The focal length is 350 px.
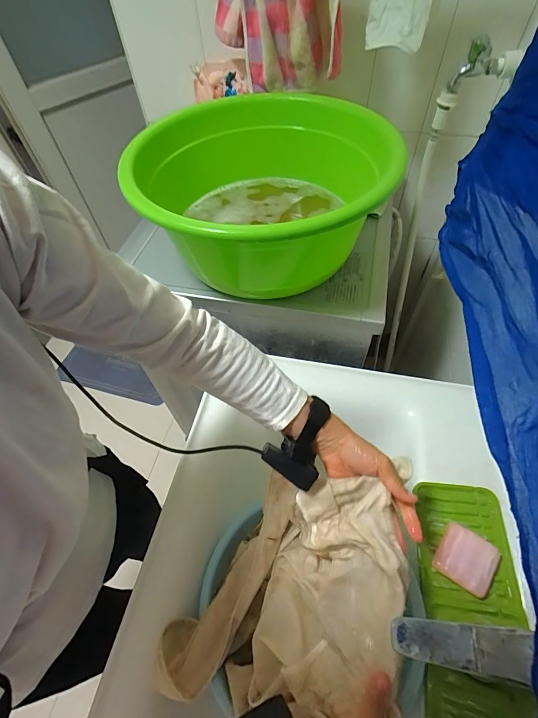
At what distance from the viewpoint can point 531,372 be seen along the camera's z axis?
0.224m

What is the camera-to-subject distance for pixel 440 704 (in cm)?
38.3

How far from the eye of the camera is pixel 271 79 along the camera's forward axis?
68.6 cm

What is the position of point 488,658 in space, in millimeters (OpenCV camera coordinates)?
(176, 240, 279)

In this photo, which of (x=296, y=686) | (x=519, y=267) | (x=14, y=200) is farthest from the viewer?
(x=296, y=686)

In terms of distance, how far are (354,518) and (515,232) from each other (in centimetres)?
32.0

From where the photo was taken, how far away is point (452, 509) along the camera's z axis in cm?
49.3

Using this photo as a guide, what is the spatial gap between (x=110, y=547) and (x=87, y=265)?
1.334ft

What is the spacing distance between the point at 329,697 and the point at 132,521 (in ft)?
2.297

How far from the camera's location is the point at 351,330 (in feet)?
2.057

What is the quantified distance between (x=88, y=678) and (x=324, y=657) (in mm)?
452

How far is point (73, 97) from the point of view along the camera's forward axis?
1165 mm

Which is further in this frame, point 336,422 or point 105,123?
point 105,123

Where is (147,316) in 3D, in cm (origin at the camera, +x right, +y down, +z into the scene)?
(-11.1, -3.9, 31.8)

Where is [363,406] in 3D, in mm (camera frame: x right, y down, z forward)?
(168, 85, 619)

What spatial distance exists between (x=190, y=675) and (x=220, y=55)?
1086mm

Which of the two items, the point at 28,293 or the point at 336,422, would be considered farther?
the point at 336,422

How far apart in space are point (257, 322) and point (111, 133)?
101.1 centimetres

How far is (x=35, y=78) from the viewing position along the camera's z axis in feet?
3.802

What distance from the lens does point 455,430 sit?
0.557 meters

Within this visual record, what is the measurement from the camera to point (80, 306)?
26.3cm

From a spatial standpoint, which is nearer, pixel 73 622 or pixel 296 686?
pixel 296 686

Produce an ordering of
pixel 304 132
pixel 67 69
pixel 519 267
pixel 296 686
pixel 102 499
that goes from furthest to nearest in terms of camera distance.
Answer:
pixel 67 69 → pixel 304 132 → pixel 102 499 → pixel 296 686 → pixel 519 267
